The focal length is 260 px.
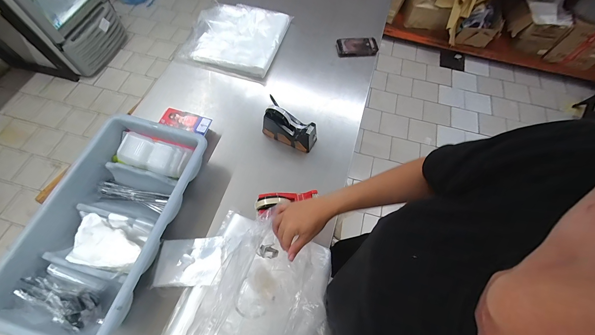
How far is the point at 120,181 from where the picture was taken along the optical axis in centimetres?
69.4

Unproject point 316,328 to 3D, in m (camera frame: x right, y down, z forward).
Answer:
(0.042, 0.347, 0.552)

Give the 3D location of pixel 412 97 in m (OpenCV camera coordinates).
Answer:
(0.863, -0.524, 1.916)

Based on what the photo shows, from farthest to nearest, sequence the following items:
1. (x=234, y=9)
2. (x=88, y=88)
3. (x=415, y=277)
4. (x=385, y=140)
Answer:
(x=88, y=88) → (x=385, y=140) → (x=234, y=9) → (x=415, y=277)

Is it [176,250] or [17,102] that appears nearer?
[176,250]

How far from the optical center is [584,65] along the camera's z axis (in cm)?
185.2

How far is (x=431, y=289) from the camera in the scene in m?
0.26

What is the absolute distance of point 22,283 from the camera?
539 millimetres

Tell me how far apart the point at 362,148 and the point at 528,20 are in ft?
4.88

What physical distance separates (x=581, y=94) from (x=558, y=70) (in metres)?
0.23

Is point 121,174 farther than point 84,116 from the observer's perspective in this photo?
No

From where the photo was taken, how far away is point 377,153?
1.71 m

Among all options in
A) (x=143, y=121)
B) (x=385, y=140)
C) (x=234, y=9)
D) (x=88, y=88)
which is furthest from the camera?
(x=88, y=88)

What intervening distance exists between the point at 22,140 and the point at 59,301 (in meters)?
1.89

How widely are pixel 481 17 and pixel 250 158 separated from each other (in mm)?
2045

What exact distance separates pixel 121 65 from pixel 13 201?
118.1 cm

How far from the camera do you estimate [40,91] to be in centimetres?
193.2

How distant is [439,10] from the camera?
1.83 metres

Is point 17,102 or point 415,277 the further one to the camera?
point 17,102

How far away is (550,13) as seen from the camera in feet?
5.81

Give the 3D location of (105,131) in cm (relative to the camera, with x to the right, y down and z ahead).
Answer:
(-52.2, -9.8, 69.6)

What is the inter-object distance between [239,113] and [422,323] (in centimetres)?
74.4

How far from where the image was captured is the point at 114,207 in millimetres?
656
